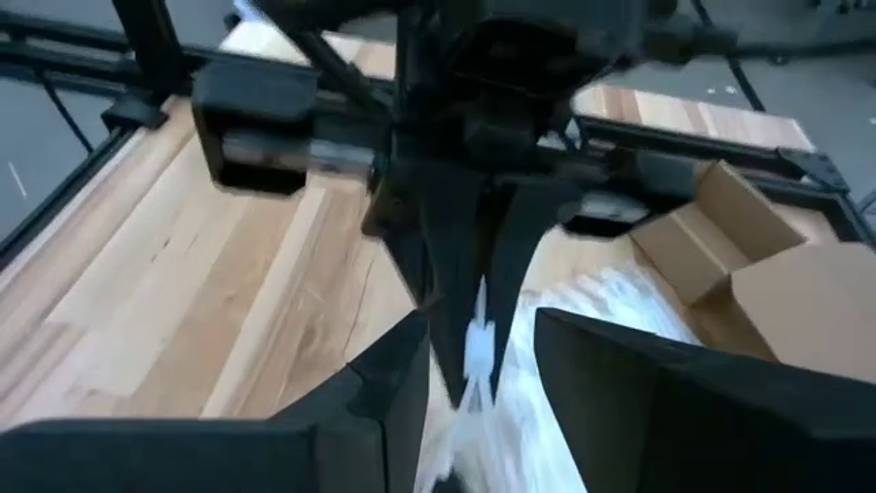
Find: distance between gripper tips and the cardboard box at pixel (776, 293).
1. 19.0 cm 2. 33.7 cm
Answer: 2
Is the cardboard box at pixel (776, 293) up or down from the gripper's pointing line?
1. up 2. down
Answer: 2
